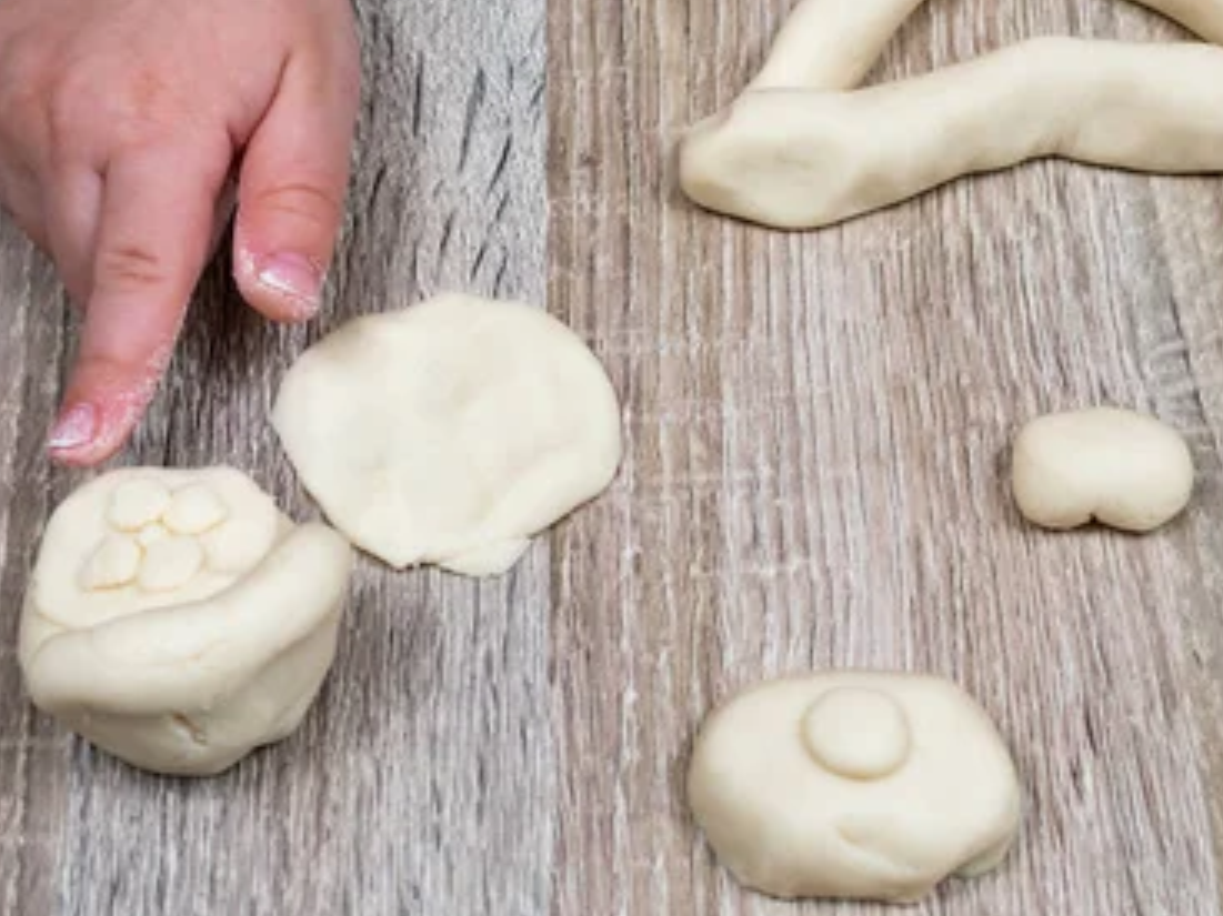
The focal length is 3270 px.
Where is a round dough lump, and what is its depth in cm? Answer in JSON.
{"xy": [451, 431], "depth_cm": 62.1}
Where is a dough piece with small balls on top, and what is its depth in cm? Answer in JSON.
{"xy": [181, 617], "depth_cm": 55.1}
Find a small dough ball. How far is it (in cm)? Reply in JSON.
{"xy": [854, 787], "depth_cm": 56.3}
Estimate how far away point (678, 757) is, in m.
0.588
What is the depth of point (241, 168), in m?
0.616
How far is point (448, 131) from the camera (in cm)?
67.1
